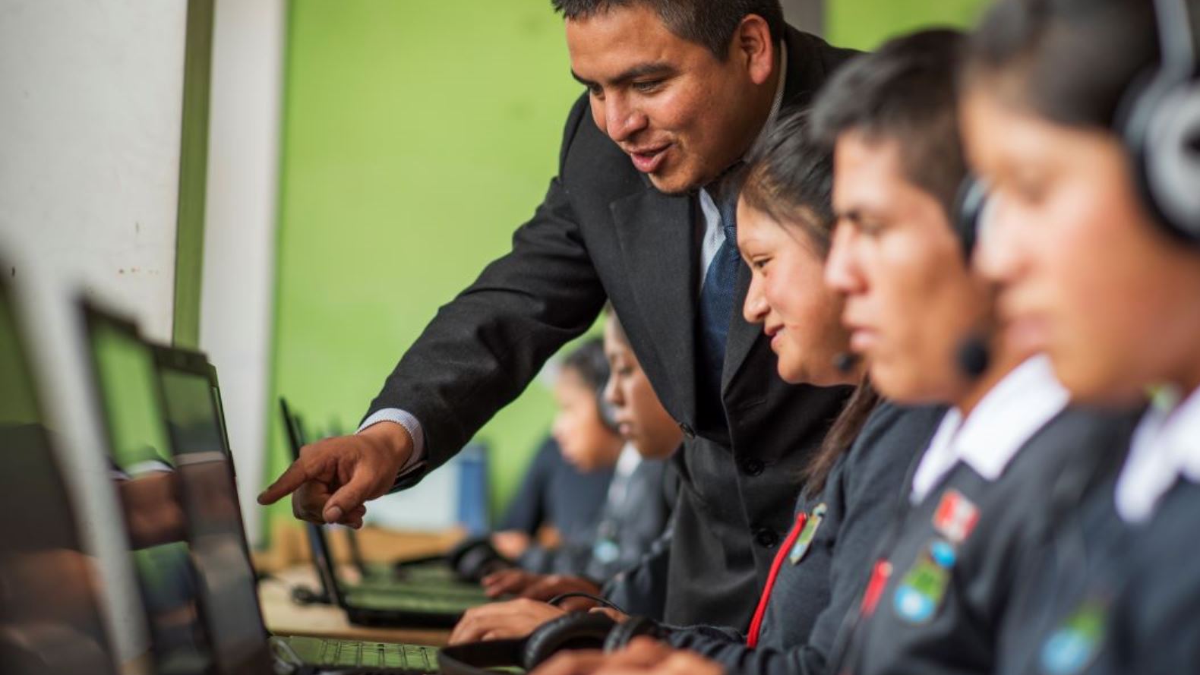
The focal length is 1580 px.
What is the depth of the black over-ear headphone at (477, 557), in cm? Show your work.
Opposite edges: (448, 557), (514, 563)
True size parallel to the image plane ≈ 13.5 cm
Size in the image = √((514 − 448)² + (563 − 557)²) = 66 px
Distance from the camera = focal length × true size / size in the image = 1580 × 13.5 / 66 = 323.2 cm
